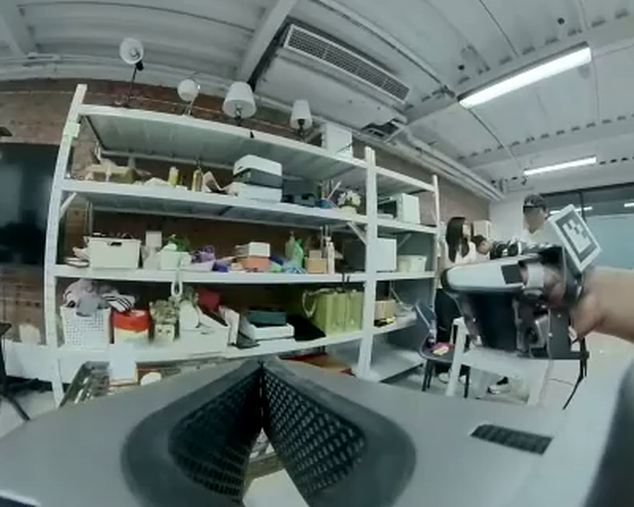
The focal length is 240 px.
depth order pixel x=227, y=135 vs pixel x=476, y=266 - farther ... Pixel x=227, y=135
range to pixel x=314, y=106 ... 2.1 metres
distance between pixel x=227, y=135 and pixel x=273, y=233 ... 1.0 metres
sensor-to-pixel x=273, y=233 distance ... 2.0 metres
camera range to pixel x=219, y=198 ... 1.2 metres
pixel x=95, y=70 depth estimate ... 1.0 metres
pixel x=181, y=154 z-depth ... 1.5 metres
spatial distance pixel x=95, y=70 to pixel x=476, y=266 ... 2.4 metres
